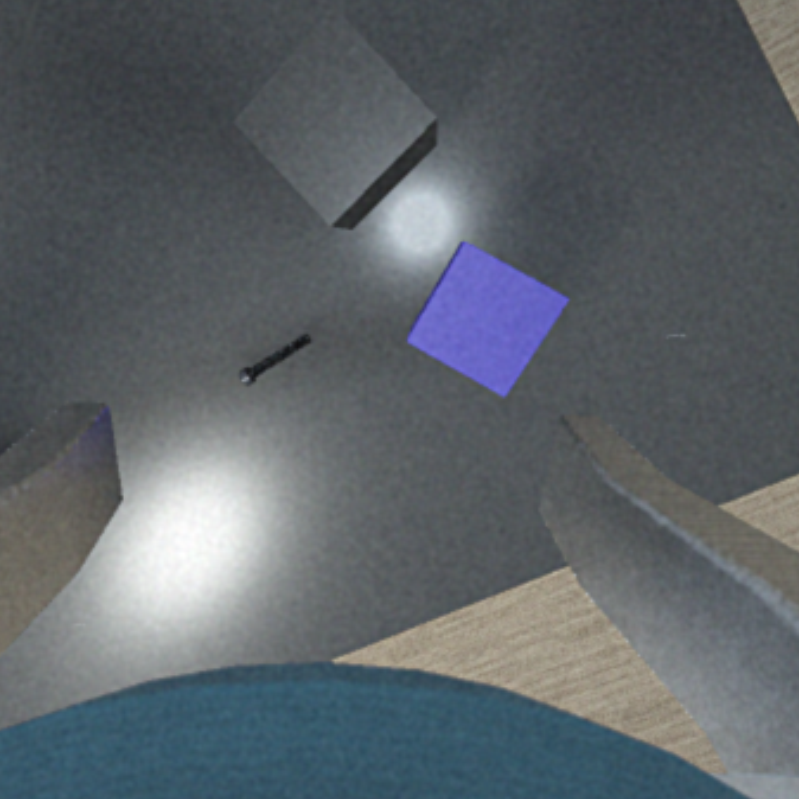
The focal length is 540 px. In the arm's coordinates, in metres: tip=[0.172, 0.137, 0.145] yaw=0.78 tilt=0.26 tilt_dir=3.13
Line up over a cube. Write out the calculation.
Cube: pixel (484, 318)
Where the gripper would land: (397, 330)
Offset right in the picture ≈ 0.037 m
Offset up in the picture ≈ 0.014 m
Picture right, in the arm's axes = (cos(yaw), sin(yaw)) = (cos(0.78), sin(0.78)) = (0.711, 0.703)
Picture up, in the arm's axes = (-sin(yaw), cos(yaw)) = (-0.703, 0.711)
Move = offset right × picture right + offset up × picture up = 0.037 × (0.711, 0.703) + 0.014 × (-0.703, 0.711) = (0.016, 0.036) m
Goal = tip + move = (0.172, 0.137) + (0.016, 0.036) = (0.188, 0.173) m
Length of the move = √(0.016² + 0.036²) = 0.039 m
Lined up already (within 0.02 m)? 0.039 ≥ 0.02, so no
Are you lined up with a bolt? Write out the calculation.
Bolt: pixel (273, 359)
Where the gripper would land: (397, 330)
Offset right in the picture ≈ -0.062 m
Offset up in the picture ≈ -0.017 m
Picture right, in the arm's axes = (cos(yaw), sin(yaw)) = (cos(0.78), sin(0.78)) = (0.711, 0.703)
Picture up, in the arm's axes = (-sin(yaw), cos(yaw)) = (-0.703, 0.711)
Move = offset right × picture right + offset up × picture up = -0.062 × (0.711, 0.703) + (-0.017) × (-0.703, 0.711) = (-0.032, -0.056) m
Goal = tip + move = (0.172, 0.137) + (-0.032, -0.056) = (0.140, 0.081) m
Length of the move = √((-0.032)² + (-0.056)²) = 0.064 m
Lined up (within 0.02 m)? 0.064 ≥ 0.02, so no
